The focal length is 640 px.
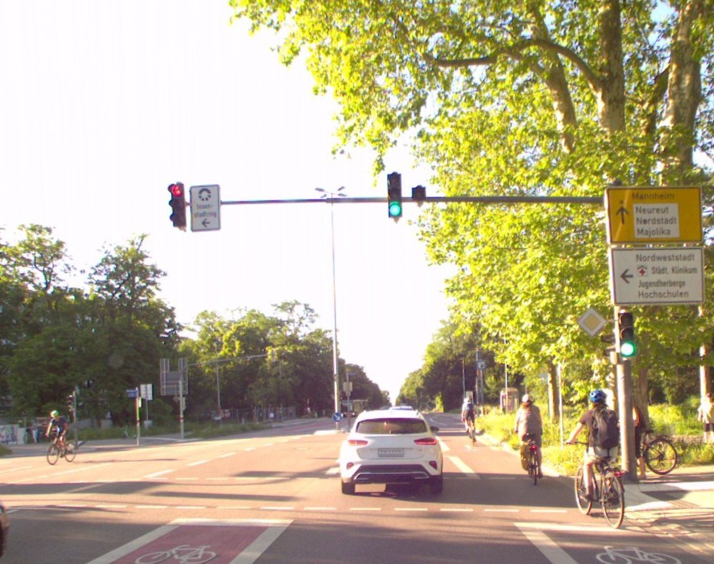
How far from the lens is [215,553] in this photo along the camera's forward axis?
21.5 feet

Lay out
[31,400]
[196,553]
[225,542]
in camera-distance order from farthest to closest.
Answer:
[31,400] > [225,542] > [196,553]

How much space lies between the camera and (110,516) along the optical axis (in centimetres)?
906

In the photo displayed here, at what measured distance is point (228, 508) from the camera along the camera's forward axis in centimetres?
959

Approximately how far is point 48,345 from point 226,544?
5318 cm

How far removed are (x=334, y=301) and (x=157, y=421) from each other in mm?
25288

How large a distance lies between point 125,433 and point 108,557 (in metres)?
42.9

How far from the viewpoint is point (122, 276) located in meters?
55.2

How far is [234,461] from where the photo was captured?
18.2 m

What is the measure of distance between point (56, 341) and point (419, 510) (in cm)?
4902

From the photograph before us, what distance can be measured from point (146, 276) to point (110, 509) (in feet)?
153

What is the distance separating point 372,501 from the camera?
995 cm

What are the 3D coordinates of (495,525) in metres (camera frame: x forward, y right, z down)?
(7.71, 1.78, 3.07)

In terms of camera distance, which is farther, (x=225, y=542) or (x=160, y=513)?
(x=160, y=513)

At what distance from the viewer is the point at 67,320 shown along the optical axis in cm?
5483

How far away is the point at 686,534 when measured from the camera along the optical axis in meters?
6.86

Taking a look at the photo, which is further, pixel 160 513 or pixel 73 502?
pixel 73 502

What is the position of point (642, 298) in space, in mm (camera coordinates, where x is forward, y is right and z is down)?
(11514, 5231, 299)

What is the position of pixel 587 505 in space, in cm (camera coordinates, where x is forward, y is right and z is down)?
(916, 355, 336)

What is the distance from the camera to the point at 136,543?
7.21 meters

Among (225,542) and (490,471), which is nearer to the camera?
(225,542)

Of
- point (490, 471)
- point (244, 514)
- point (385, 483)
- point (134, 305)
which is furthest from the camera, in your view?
point (134, 305)

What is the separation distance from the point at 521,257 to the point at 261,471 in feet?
25.9
